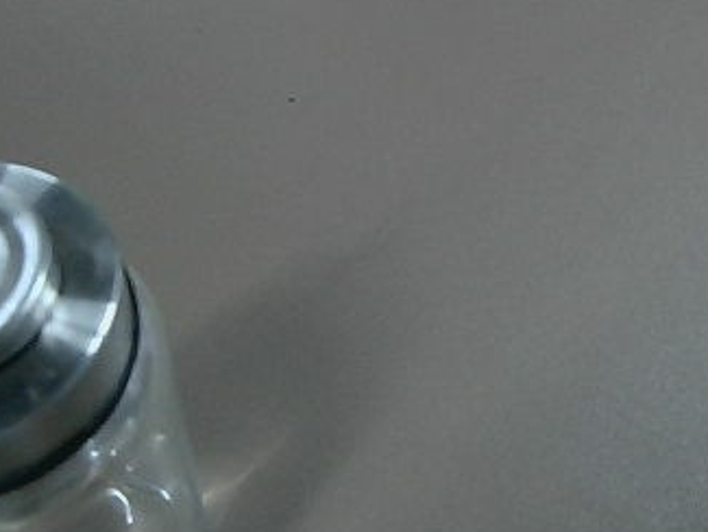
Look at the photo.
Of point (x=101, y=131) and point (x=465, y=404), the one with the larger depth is point (x=101, y=131).
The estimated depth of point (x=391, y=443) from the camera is 13 in.
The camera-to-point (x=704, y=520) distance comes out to 12 in.
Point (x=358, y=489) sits 12 in from the camera.
